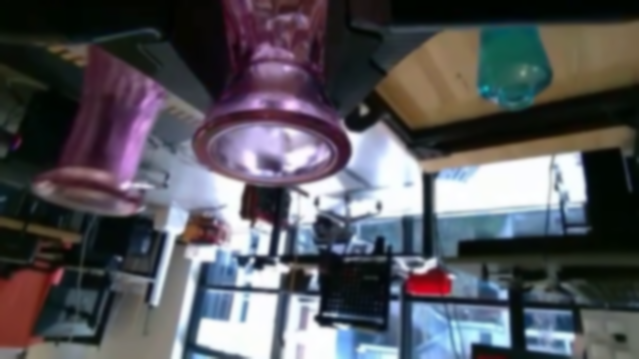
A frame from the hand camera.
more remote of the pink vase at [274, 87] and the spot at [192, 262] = The spot at [192, 262]
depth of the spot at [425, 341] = 3.4 m
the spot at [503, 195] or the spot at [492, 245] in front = The spot at [492, 245]
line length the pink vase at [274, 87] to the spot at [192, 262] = 5.5 m
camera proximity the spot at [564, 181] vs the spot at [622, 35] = The spot at [622, 35]
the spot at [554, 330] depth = 2.9 m
